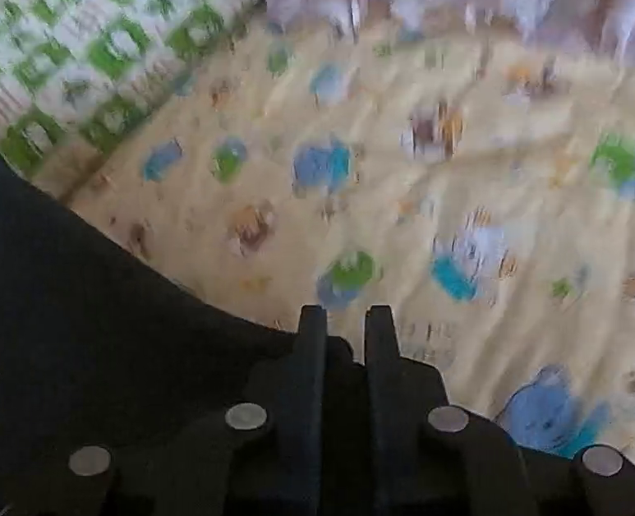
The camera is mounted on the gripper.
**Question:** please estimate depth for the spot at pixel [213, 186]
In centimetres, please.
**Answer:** About 26.8 cm.

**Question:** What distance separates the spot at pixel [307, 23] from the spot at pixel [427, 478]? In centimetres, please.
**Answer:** Just about 29.0 cm.

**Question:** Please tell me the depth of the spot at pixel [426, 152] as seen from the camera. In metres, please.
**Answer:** It's 0.206 m away.

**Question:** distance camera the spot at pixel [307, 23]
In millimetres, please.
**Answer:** 296 mm from the camera.

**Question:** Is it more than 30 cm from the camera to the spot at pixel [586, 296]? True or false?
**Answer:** False.

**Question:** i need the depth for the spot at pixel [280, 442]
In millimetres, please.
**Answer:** The depth is 82 mm.

